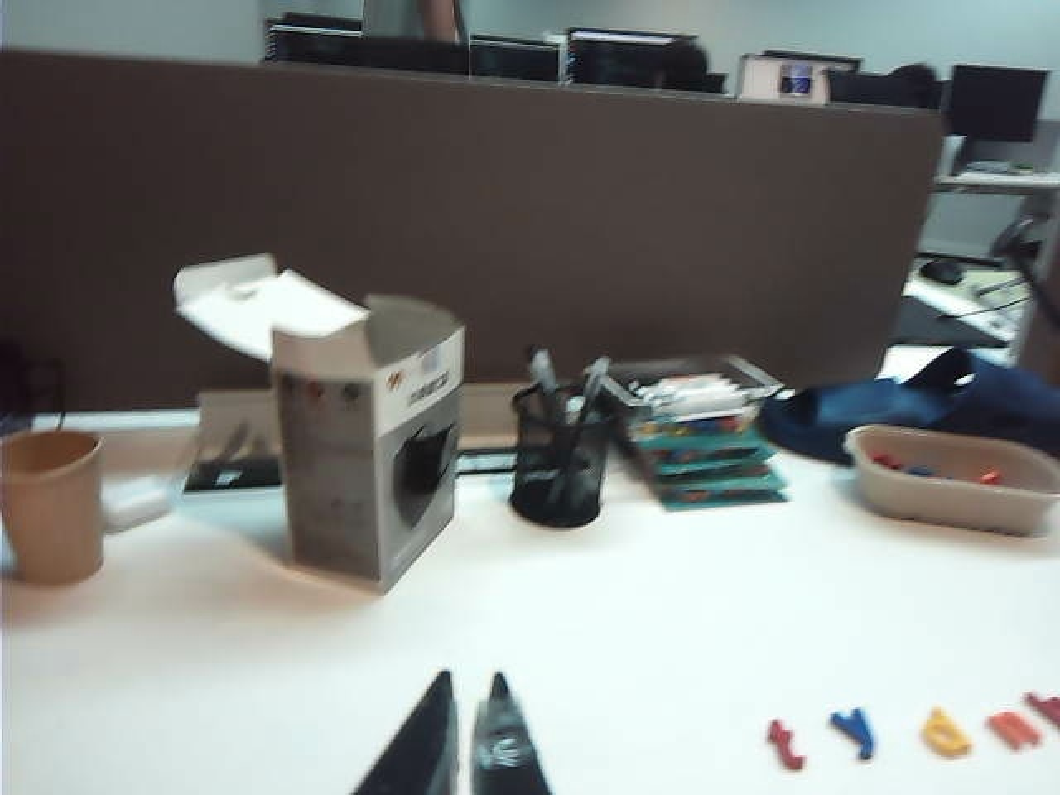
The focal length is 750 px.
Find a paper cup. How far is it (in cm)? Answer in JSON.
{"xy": [63, 501], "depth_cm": 50.8}
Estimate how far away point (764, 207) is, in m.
0.810
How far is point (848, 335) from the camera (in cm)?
91.2
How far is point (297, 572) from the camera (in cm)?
56.8
